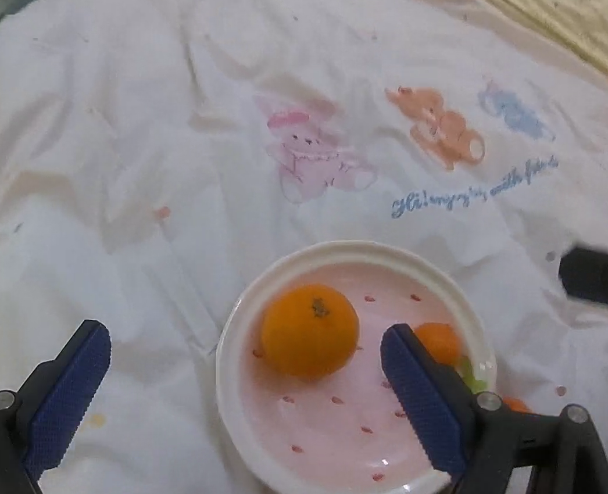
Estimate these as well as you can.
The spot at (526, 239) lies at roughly 31.9 cm from the camera.
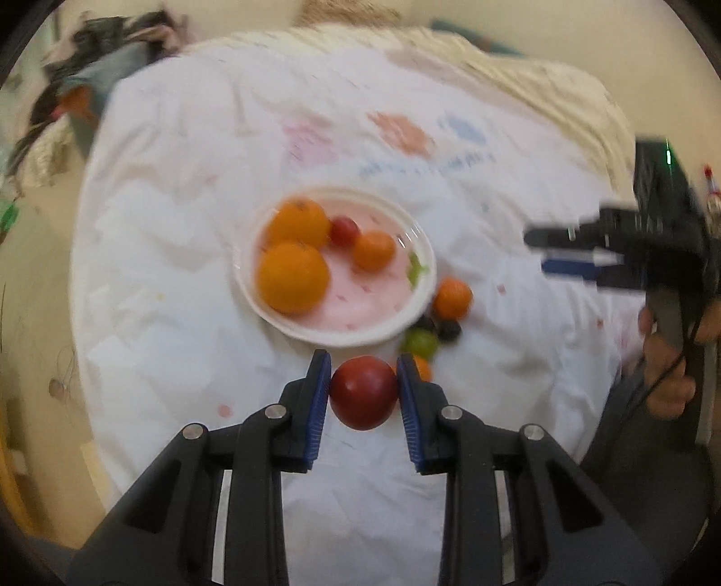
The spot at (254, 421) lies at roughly 7.2 cm from the camera.
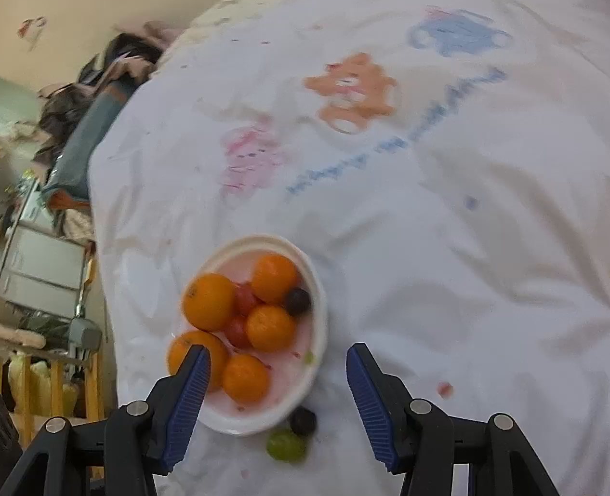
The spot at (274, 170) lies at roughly 34.2 cm from the camera.
